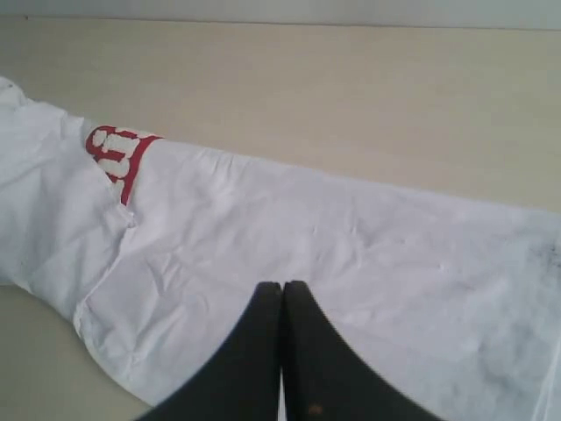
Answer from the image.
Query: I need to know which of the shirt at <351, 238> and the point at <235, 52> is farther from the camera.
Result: The farther one is the point at <235, 52>.
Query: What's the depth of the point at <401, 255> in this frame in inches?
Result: The camera is 14.0 inches from the point at <401, 255>.
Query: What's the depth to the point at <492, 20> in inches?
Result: It's about 17.4 inches away.
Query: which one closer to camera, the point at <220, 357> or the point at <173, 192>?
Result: Should be the point at <220, 357>.
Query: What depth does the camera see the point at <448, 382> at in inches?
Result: Roughly 11.9 inches.
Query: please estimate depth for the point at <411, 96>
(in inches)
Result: 17.0 inches.
